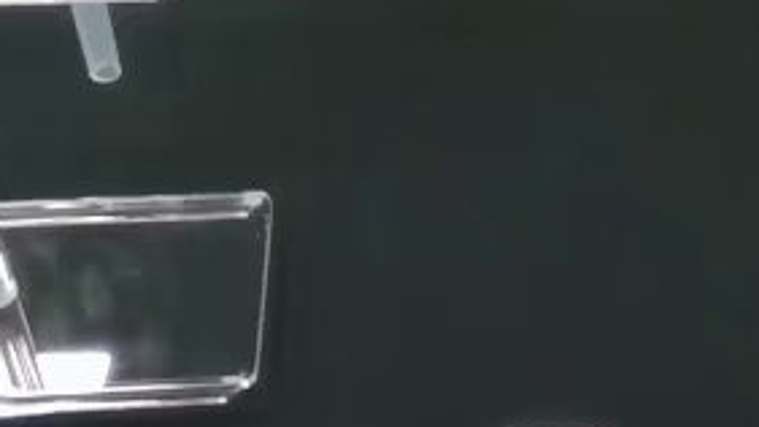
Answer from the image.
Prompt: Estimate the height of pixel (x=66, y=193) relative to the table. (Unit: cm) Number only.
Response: 0.0

